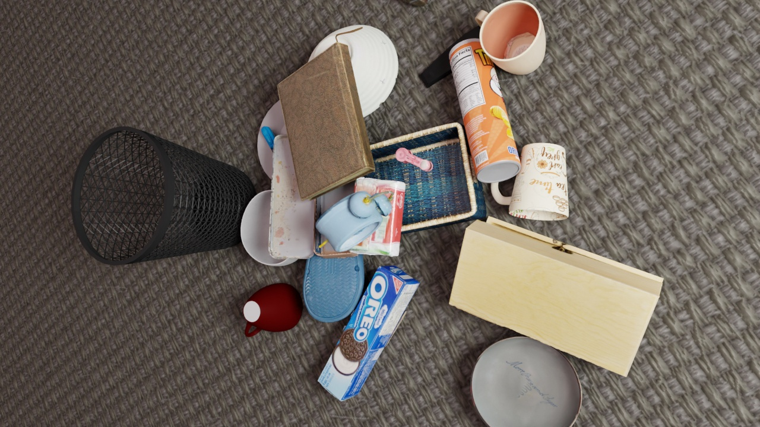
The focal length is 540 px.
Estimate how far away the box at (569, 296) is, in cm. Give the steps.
Opposite edges: (459, 258), (646, 328)
Actual size parallel to the image plane ≈ 27.8 cm
Size in pixels = √((646 − 459)² + (328 − 258)²) = 200 px
Distance = focal length × actual size / size in pixels = 540 × 27.8 / 200 = 75.1 cm
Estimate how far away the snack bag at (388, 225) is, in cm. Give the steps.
Opposite edges: (380, 179), (373, 255)
Actual size parallel to the image plane ≈ 11.4 cm
Size in pixels = √((380 − 373)² + (255 − 179)²) = 76 px
Distance = focal length × actual size / size in pixels = 540 × 11.4 / 76 = 81.0 cm
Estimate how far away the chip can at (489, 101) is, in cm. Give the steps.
Opposite edges: (463, 40), (501, 181)
Actual size parallel to the image plane ≈ 21.3 cm
Size in pixels = √((501 − 463)² + (181 − 40)²) = 146 px
Distance = focal length × actual size / size in pixels = 540 × 21.3 / 146 = 78.8 cm
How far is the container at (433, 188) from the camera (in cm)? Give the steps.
Opposite edges: (367, 176), (467, 149)
Actual size parallel to the image plane ≈ 16.1 cm
Size in pixels = √((467 − 367)² + (176 − 149)²) = 104 px
Distance = focal length × actual size / size in pixels = 540 × 16.1 / 104 = 83.6 cm
